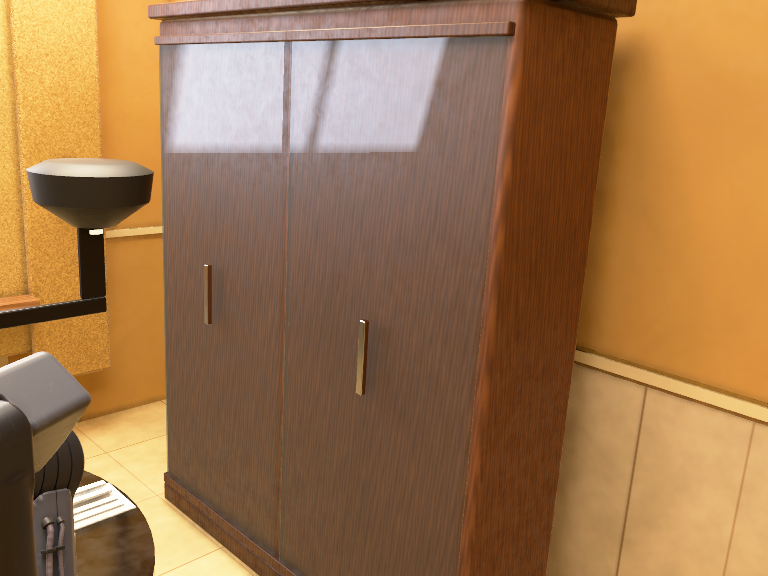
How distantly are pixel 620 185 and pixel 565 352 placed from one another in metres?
0.506

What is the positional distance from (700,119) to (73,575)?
1.767 metres

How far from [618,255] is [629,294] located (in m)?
0.117

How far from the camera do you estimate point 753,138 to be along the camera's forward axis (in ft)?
5.889

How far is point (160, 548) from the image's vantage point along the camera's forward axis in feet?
9.063

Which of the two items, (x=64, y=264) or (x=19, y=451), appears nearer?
(x=19, y=451)

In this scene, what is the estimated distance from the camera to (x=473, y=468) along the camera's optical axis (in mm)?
1832

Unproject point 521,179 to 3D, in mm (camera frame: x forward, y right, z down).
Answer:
(1678, 321, -253)

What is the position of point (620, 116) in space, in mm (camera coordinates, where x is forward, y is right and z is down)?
(2032, 668, -484)

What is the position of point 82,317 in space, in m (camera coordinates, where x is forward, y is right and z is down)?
(3.400, -1.425, 0.139)

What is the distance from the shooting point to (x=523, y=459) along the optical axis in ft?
6.471

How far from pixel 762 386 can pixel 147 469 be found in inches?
102.72

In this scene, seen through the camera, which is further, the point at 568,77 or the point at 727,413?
the point at 727,413

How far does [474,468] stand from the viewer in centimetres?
183.0

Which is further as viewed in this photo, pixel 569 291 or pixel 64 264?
pixel 64 264

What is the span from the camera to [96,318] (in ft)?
11.318

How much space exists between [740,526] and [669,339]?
1.747ft

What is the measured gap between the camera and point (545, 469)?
2077 mm

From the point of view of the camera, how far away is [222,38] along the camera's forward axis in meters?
2.305

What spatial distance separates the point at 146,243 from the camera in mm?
3810

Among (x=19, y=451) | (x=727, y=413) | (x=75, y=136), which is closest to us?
(x=19, y=451)

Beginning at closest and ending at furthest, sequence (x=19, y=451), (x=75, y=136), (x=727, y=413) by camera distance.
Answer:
(x=19, y=451)
(x=727, y=413)
(x=75, y=136)

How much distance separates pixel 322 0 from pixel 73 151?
5.776 feet
